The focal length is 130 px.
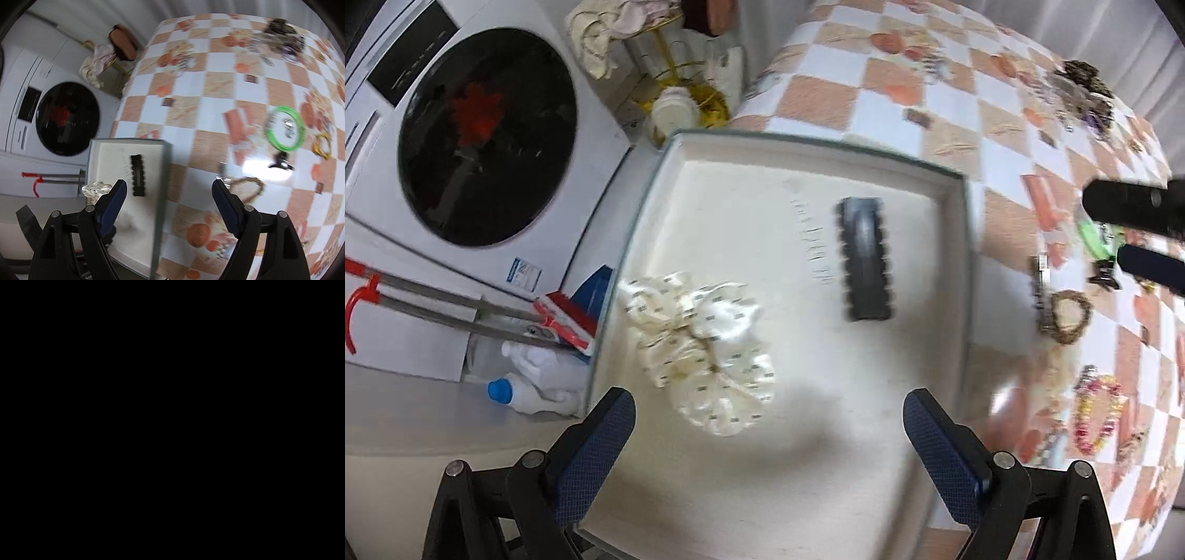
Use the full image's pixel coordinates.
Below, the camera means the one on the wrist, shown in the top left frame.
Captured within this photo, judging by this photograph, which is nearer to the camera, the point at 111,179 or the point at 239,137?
the point at 239,137

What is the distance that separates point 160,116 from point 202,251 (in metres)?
0.274

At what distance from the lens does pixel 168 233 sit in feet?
0.697

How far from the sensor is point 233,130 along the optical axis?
0.655 feet

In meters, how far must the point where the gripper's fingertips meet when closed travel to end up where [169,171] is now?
0.103

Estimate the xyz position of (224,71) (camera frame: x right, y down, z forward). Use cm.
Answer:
(11.3, -15.2, 22.1)

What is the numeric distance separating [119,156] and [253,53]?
0.390 m

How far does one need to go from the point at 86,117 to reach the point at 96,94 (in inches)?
7.43

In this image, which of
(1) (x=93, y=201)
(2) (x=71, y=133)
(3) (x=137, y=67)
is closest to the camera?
(1) (x=93, y=201)

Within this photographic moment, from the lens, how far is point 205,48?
250 millimetres

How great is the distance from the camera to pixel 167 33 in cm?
31.5

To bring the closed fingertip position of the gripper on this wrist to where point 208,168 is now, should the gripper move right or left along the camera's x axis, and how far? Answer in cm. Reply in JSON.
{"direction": "right", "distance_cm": 6.3}

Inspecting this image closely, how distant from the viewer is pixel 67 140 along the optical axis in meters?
0.674

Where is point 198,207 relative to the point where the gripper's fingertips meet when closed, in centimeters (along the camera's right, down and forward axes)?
(4.8, 6.4, 7.2)

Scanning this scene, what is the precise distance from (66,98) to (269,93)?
950mm

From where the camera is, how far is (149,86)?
11.38 inches

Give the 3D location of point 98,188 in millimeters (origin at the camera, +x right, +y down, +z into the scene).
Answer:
(-157, 92, 253)

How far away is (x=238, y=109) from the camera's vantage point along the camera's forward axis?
0.201 meters

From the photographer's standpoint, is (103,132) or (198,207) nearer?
(198,207)

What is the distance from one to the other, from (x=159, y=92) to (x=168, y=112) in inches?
2.28

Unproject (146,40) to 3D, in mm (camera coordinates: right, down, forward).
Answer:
(-144, -660, 618)

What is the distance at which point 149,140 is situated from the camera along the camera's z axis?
0.223 meters

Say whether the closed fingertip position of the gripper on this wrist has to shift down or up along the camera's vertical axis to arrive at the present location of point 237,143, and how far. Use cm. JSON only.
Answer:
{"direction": "up", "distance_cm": 4.1}

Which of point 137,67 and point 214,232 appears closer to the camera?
point 214,232

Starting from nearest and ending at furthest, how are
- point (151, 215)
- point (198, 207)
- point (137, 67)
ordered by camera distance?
1. point (198, 207)
2. point (151, 215)
3. point (137, 67)

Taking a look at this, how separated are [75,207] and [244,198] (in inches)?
36.94

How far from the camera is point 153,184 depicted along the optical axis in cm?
23.6
